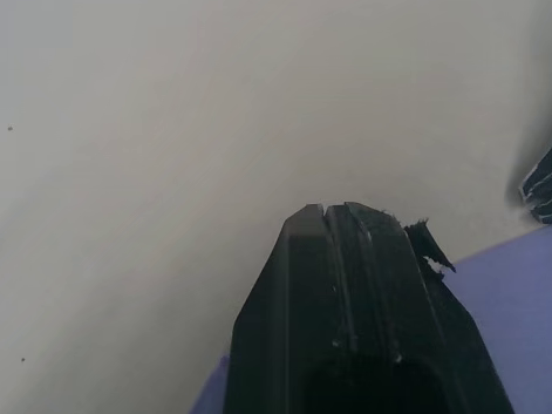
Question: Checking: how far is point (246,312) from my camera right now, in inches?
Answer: ~2.7 inches

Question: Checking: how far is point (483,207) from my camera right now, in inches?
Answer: ~4.7 inches

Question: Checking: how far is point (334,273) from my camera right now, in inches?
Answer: ~2.6 inches

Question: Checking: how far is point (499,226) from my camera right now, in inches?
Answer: ~4.5 inches

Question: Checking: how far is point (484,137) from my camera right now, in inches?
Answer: ~5.2 inches

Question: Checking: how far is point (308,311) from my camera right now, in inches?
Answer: ~2.4 inches

